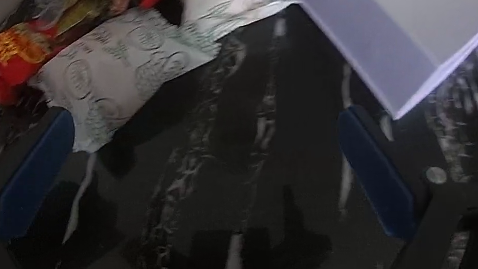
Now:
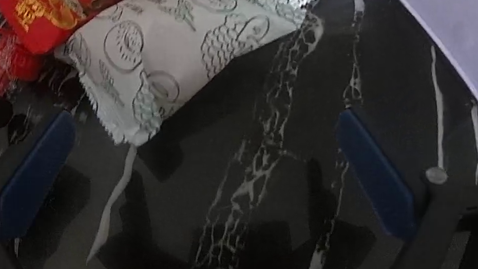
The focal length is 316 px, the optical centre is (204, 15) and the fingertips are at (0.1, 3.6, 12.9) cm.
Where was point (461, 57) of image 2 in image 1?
[372, 73]
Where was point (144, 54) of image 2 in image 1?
[92, 85]
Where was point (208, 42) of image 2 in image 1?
[139, 74]
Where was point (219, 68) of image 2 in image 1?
[151, 93]
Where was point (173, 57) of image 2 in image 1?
[114, 86]
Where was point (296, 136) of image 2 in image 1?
[218, 142]
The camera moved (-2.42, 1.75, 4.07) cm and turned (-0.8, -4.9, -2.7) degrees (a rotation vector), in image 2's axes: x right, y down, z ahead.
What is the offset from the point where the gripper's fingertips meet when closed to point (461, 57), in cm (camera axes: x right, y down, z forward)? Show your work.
In image 1: (372, 73)
Lens distortion: too large to triangulate
Depth ≈ 13.8 cm
Right of the camera ≈ 15.0 cm
Down from the camera ≈ 2.5 cm
Offset = (right, down, depth) − fingertips = (15.0, 2.5, 13.8) − (0.1, 3.6, 12.9) = (14.9, -1.1, 0.9) cm
Would the fingertips close on that exact spot? no
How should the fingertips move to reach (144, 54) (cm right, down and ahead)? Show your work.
In image 1: (92, 85)
Lens distortion: too large to triangulate
Depth ≈ 12.5 cm
Right of the camera = (x − centre x) × depth / focal length = (144 − 204) × 12.5 / 316 = -2.4 cm
Down from the camera = (y − centre y) × depth / focal length = (54 − 15) × 12.5 / 316 = 1.5 cm
Offset = (right, down, depth) − fingertips = (-2.4, 1.5, 12.5) − (0.1, 3.6, 12.9) = (-2.5, -2.1, -0.4) cm
Would the fingertips close on that exact spot? no
